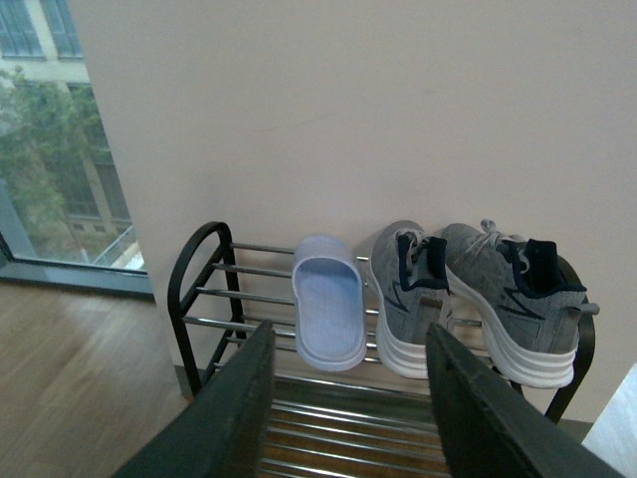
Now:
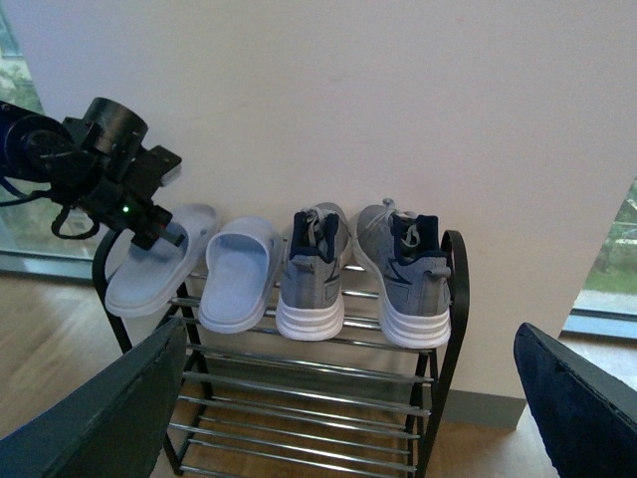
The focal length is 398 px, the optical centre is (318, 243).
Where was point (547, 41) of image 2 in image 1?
[544, 47]
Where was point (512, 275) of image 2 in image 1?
hidden
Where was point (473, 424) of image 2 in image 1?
hidden
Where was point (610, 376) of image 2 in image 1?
on the gripper
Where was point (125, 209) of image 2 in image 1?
moved
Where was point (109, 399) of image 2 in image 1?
on the gripper
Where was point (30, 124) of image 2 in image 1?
moved
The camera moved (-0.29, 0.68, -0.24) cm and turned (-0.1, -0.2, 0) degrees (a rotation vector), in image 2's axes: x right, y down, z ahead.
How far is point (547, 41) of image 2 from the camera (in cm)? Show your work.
In image 1: (544, 47)
Lens distortion: small
Corrected for the turn = (544, 47) rotated by (0.1, 0.2, 0) degrees = (546, 46)
Disparity in y = 46 - 41 = 5 px, too small to triangulate
Depth by eye ≈ 46.3 cm
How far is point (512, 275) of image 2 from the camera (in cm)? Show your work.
In image 1: hidden, so can't triangulate
Depth by eye ≈ 63.5 cm
